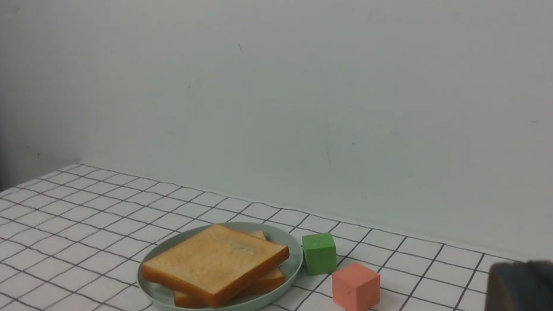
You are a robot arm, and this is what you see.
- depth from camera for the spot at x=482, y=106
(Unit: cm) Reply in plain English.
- Looking through the camera, the spot at x=482, y=106 is about 57.9 cm away.
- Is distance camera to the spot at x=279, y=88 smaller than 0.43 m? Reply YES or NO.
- NO.
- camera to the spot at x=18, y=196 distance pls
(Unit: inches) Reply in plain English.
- The estimated depth of the spot at x=18, y=196 from the camera is 35.9 in.
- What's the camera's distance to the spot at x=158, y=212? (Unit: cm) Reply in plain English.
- From the lens, the spot at x=158, y=212 is about 80.8 cm away.
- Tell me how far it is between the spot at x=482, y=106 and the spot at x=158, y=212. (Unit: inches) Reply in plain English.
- The vector from the spot at x=482, y=106 to the spot at x=158, y=212 has a length of 19.0 in.
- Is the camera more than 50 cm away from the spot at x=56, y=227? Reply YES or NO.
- YES.
